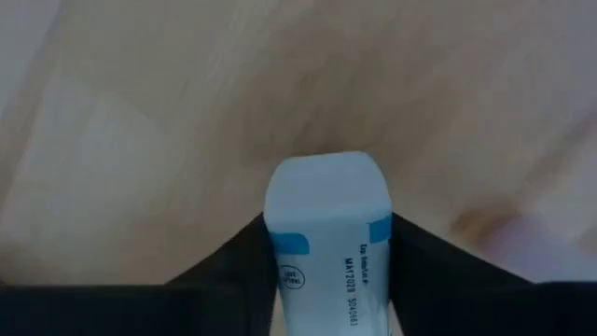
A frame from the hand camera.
Which way is the blue-banded label at (326, 232) from the fingertips, left or right, and how far, in centimeters? Leave out the unit. Use signs: + is right.
=> -0.3
